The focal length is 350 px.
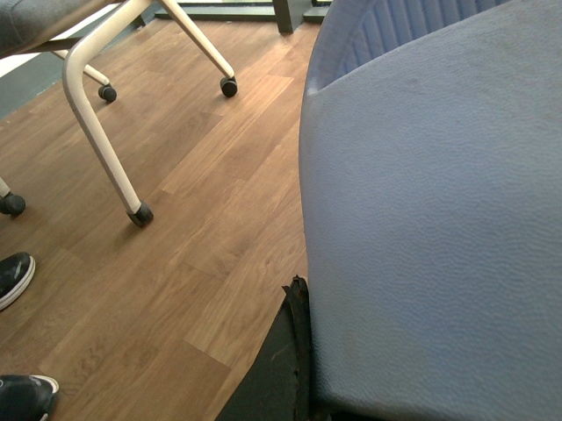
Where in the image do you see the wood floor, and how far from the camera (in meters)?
[203, 220], 0.766 meters

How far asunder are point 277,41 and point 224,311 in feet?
3.498

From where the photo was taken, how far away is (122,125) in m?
1.108

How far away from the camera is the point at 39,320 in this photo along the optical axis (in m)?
0.692

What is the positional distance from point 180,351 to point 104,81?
1.041m

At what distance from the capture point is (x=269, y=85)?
109.5 cm

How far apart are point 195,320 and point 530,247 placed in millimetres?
606

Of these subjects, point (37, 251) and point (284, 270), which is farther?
point (37, 251)

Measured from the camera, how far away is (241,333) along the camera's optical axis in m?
0.582

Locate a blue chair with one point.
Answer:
[421, 220]

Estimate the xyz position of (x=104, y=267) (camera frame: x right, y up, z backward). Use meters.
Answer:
(-0.376, -0.110, -0.742)

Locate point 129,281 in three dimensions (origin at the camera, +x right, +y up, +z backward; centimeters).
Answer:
(-30.3, -13.4, -70.1)

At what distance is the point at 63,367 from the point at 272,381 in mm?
714

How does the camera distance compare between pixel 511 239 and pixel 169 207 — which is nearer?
pixel 511 239

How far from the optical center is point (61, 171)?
100.3cm

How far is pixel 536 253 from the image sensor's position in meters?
0.074

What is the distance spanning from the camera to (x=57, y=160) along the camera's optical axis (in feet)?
3.444

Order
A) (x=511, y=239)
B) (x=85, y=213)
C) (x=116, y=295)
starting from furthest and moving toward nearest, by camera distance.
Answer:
(x=85, y=213) → (x=116, y=295) → (x=511, y=239)

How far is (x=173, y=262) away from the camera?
709 mm
